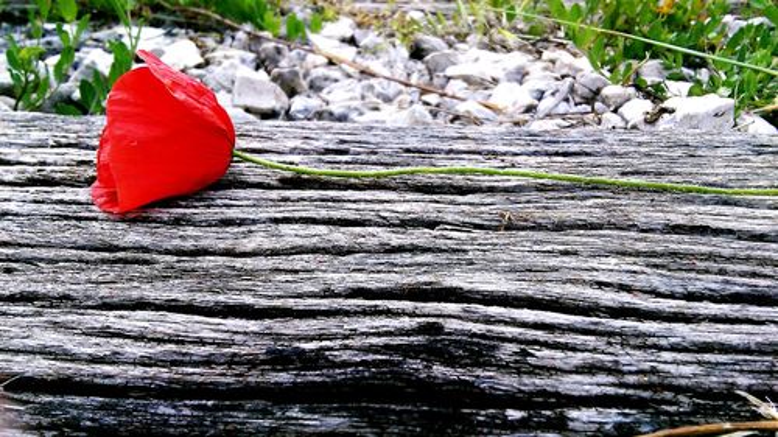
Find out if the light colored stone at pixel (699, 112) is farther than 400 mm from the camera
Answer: yep
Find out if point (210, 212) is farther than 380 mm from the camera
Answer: yep
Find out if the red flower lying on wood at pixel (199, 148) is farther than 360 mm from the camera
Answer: yep
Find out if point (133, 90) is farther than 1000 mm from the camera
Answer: nope
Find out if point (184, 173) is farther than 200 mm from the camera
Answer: yep
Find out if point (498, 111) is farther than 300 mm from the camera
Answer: yep
